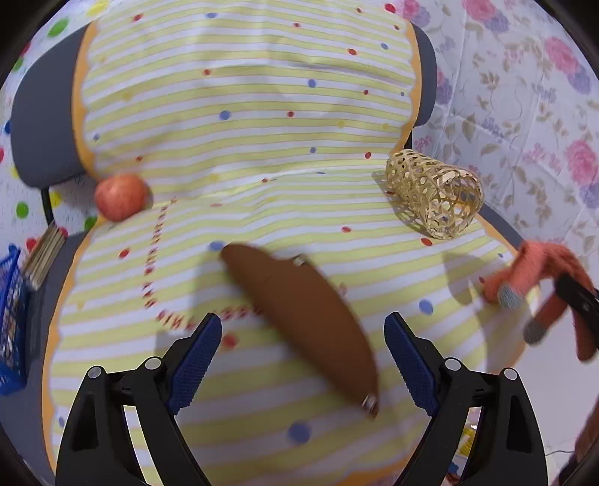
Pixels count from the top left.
To reach the striped cover at column 243, row 112, which vertical direction in the picture must the brown pouch travel?
=> up
Is the width of the brown pouch under 1.9 cm? True or false?
=> False
Suppose the striped cover at column 243, row 112 doesn't move. Would the brown pouch have to travel farther from the camera or closer to the camera to reach it?
=> farther
